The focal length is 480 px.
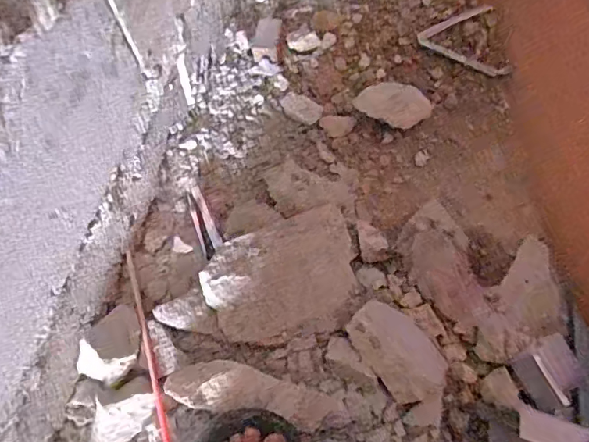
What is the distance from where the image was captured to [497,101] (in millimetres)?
756

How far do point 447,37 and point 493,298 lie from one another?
42.9 centimetres

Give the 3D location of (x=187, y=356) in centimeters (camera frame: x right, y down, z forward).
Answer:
(-13.3, 16.9, 59.4)

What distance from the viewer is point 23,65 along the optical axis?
14.13 inches

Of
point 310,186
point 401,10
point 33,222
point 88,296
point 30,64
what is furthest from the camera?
point 401,10

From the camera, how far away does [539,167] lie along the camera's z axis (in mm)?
746

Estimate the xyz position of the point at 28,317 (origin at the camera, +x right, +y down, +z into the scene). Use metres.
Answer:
(-0.248, 0.090, 0.445)

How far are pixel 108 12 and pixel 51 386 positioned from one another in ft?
1.295

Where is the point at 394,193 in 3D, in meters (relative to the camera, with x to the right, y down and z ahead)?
(0.146, -0.040, 0.692)

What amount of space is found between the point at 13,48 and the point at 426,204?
0.531 meters

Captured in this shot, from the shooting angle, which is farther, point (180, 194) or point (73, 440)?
point (180, 194)

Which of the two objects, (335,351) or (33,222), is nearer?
(33,222)

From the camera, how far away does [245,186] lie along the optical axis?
693 millimetres

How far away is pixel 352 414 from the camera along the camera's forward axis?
568 mm

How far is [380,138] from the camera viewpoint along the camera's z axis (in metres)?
0.728

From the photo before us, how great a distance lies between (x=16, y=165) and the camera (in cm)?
37.6

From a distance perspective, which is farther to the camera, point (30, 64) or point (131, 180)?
point (131, 180)

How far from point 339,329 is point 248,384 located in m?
0.135

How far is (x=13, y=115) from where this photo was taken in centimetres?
36.2

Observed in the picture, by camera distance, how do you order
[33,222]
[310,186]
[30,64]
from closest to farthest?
[30,64] → [33,222] → [310,186]

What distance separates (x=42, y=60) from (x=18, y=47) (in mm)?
27

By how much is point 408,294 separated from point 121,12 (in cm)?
46.3

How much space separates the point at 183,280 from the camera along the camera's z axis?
63.8cm
